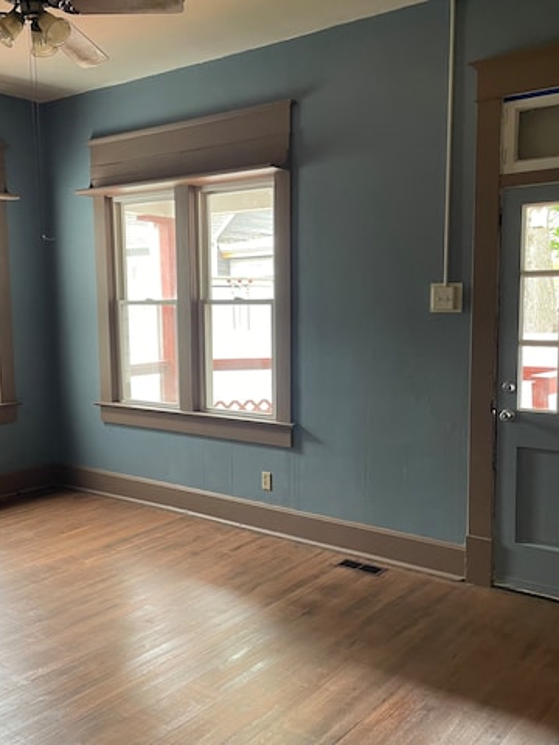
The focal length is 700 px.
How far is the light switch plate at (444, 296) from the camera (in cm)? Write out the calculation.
Endpoints: (429, 297), (463, 297)
True span ≈ 16.5 cm
Span in pixels = 463 − 429 = 34 px
Depth = focal length × true span ÷ span in pixels = 700 × 16.5 ÷ 34 = 339.7 cm
